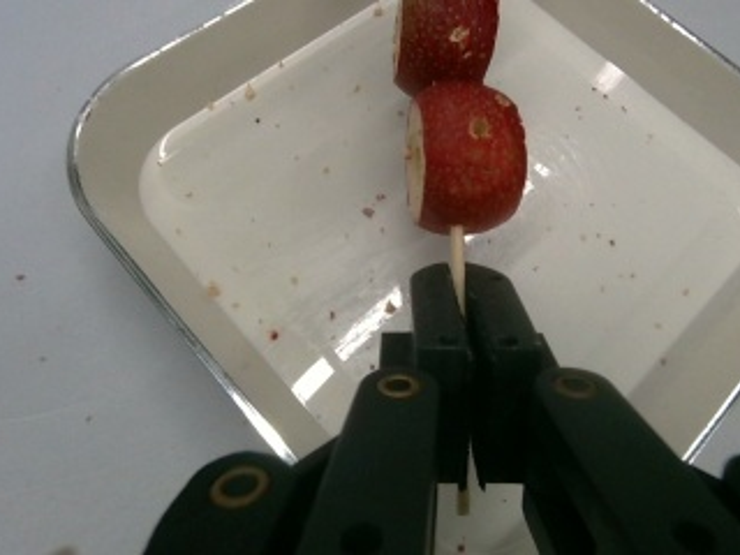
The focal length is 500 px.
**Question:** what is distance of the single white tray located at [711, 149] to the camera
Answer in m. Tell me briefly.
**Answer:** About 0.139 metres from the camera.

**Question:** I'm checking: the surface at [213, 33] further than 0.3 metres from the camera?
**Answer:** No

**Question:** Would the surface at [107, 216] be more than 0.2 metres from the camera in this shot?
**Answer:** No

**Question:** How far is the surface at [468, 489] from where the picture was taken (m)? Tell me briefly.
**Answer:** 0.088 metres from the camera.

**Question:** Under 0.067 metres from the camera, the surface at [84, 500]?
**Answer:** No

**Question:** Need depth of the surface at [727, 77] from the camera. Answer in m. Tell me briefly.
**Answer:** Looks like 0.130 metres.

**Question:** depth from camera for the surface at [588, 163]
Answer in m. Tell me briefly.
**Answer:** Close to 0.137 metres.

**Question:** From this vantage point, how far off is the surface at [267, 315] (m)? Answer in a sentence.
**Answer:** Its depth is about 0.120 metres.

